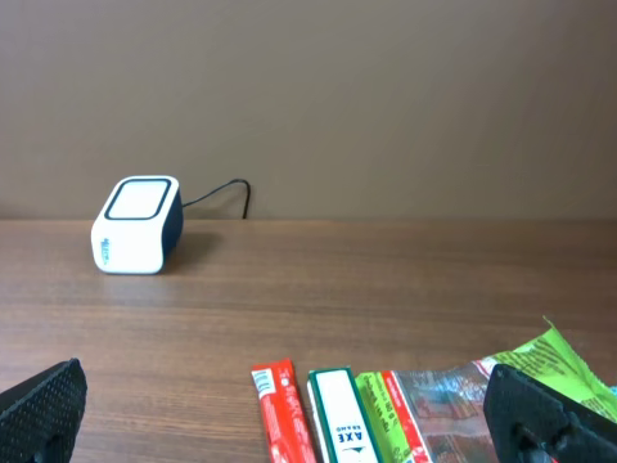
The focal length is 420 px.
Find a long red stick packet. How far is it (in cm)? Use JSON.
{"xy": [273, 374], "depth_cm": 34.1}
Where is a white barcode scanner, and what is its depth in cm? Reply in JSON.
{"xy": [139, 223], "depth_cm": 49.5}
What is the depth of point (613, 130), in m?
0.55
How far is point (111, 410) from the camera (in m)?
0.32
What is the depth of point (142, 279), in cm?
49.6
